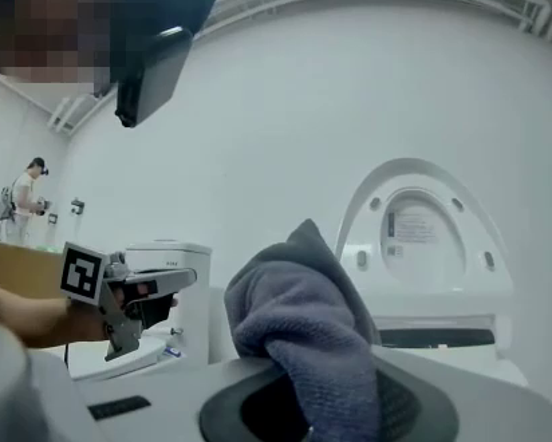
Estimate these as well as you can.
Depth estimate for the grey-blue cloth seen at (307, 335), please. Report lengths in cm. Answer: The grey-blue cloth seen at (307, 335) sits about 8 centimetres away.
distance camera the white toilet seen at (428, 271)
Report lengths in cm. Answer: That's 38 centimetres.
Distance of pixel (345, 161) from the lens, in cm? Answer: 70 centimetres, roughly.
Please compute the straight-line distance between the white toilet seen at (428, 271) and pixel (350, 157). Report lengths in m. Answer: ~0.49 metres
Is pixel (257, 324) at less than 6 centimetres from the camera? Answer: no
